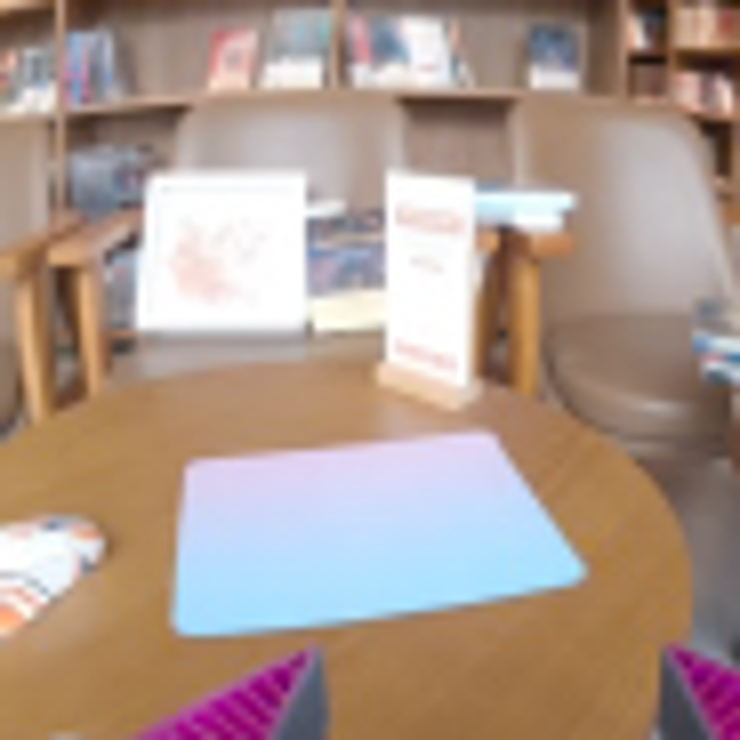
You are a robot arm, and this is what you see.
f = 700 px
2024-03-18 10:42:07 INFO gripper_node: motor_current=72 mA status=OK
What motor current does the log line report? The log line reports a motor current of 72 mA.
So is the spot at pixel [213, 663] further from the camera than 70 cm, would you say? no
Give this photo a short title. Reading corner with bookshelves
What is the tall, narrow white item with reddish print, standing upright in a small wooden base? It looks like a sign or card in a stand.
The round wooden table at pixel [502, 719] is how far from the camera? 32.1 cm
Say the depth of the spot at pixel [140, 567]. 44.5 cm
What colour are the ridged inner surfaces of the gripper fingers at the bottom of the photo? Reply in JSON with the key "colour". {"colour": "magenta"}
